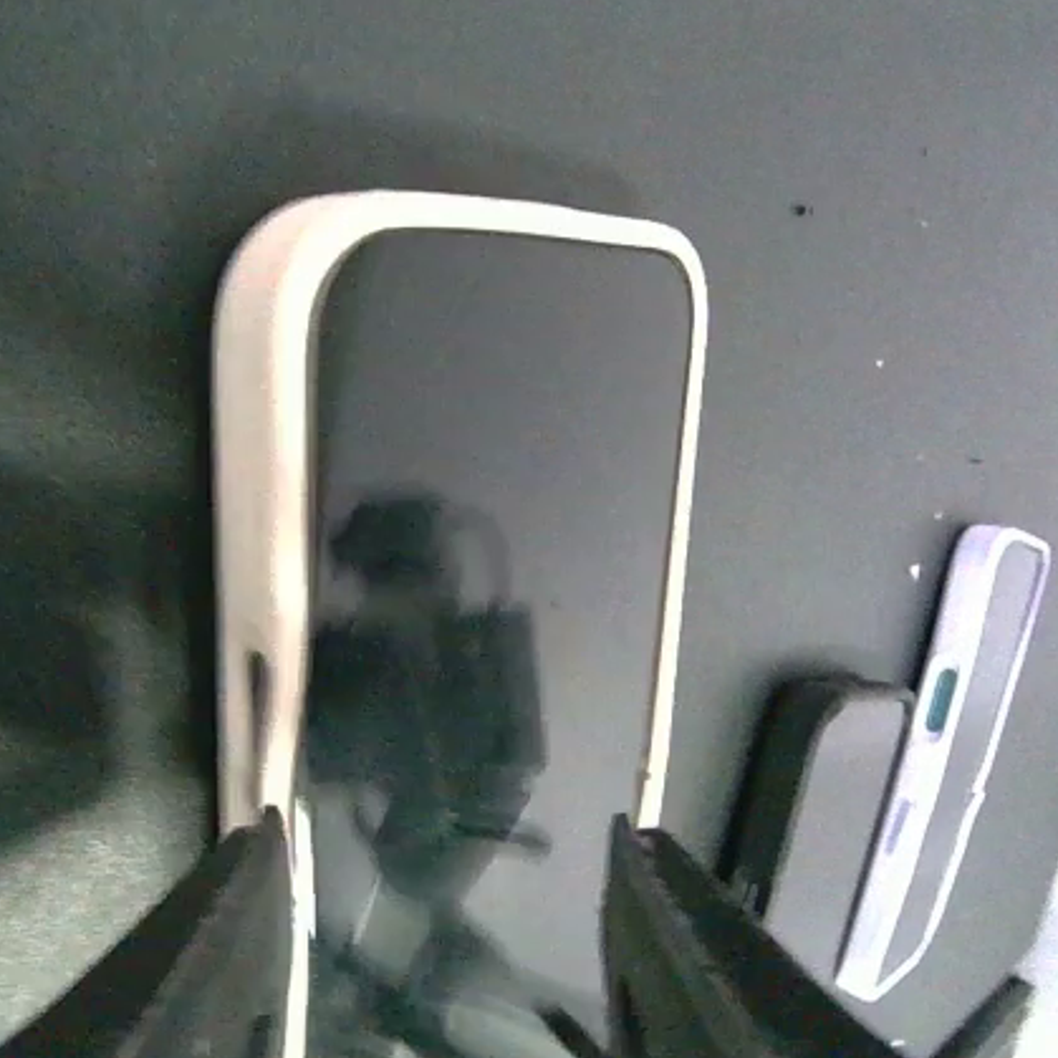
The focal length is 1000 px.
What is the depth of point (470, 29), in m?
0.109
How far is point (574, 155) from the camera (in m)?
0.126
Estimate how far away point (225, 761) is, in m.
0.102
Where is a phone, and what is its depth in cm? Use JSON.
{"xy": [998, 574], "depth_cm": 28.9}
